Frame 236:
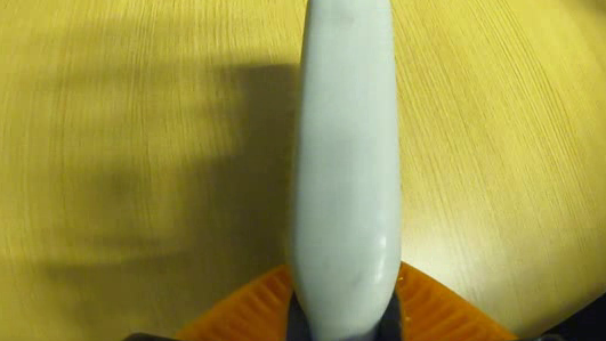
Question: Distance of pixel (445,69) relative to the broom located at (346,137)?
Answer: 172 millimeters

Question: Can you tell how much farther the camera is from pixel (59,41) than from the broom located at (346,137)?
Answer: 100 millimeters

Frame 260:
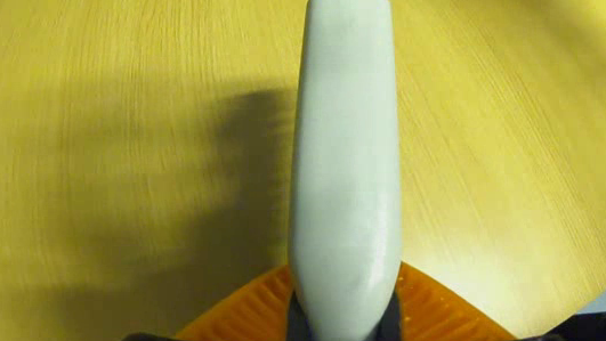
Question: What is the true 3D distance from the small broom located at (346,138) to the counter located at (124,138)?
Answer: 181 millimeters

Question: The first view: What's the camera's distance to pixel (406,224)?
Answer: 214 millimeters

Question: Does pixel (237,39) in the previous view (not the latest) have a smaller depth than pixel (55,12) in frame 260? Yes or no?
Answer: Yes

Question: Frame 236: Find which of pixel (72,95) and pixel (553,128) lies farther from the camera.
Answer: Pixel (553,128)

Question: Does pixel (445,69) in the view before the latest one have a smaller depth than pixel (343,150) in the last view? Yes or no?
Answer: No

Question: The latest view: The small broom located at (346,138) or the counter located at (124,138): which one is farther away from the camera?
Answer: The counter

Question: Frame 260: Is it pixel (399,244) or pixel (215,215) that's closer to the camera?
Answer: Pixel (399,244)

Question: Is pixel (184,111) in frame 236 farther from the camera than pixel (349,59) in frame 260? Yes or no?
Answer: Yes

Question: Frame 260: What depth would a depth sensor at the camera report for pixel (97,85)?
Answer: 245 millimeters

